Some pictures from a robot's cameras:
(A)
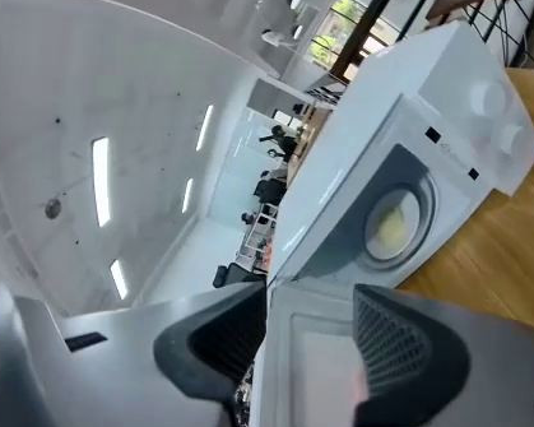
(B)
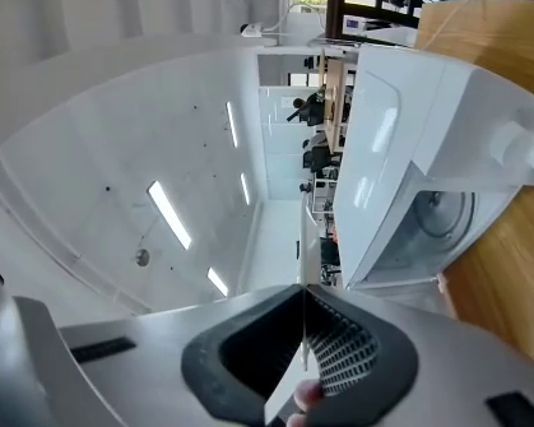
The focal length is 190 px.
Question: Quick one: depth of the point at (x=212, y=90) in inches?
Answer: 157.7

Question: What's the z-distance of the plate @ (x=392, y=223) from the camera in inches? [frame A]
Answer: 13.9

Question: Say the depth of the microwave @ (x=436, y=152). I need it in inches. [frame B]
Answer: 4.1

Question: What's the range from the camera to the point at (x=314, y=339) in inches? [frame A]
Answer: 10.6

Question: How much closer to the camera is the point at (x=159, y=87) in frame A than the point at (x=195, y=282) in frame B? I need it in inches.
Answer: 59.6

